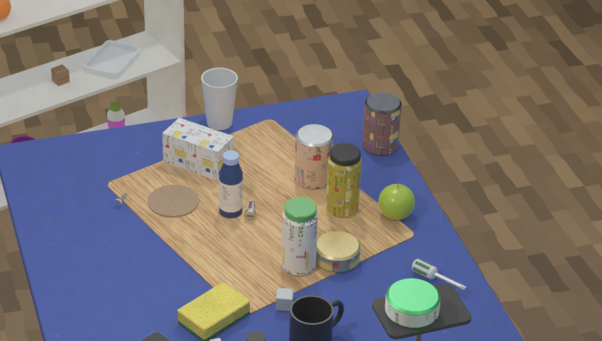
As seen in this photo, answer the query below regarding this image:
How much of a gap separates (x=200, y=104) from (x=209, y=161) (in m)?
1.323

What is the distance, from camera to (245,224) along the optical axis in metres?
2.899

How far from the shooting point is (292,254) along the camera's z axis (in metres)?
2.751

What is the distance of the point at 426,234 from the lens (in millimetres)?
2896

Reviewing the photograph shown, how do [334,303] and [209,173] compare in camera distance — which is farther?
[209,173]

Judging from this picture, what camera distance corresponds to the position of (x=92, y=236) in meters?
2.863

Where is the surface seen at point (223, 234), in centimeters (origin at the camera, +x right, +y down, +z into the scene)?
(-14.5, 12.1, 287.3)

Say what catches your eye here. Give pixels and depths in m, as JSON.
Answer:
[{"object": "bottle", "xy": [231, 186], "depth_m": 2.868}, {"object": "sponge", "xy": [214, 312], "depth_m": 2.651}]

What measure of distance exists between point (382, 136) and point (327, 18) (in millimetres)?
1680

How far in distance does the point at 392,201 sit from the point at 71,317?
25.39 inches

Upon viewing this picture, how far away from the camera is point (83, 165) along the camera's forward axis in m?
3.039

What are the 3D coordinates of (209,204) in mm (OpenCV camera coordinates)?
(-178, 66, 2945)

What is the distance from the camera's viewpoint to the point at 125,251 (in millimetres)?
2829

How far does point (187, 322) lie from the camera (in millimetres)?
2646

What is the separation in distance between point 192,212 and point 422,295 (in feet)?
2.268

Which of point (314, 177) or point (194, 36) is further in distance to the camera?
point (194, 36)

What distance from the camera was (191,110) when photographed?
168.16 inches

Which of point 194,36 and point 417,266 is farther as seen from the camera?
point 194,36
